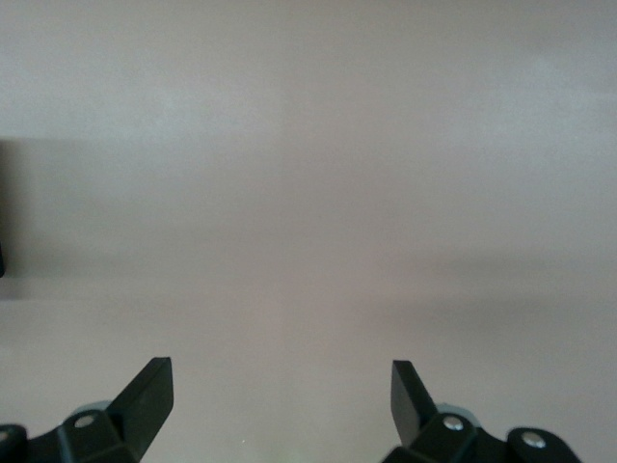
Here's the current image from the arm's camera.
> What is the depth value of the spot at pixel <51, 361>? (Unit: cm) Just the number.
62.0
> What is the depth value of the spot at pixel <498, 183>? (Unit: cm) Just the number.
54.6
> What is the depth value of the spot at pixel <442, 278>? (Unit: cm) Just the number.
57.3
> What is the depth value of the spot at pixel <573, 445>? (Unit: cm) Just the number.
61.4
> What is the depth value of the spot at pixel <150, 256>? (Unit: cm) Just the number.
58.3
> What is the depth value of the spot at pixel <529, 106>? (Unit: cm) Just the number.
52.6
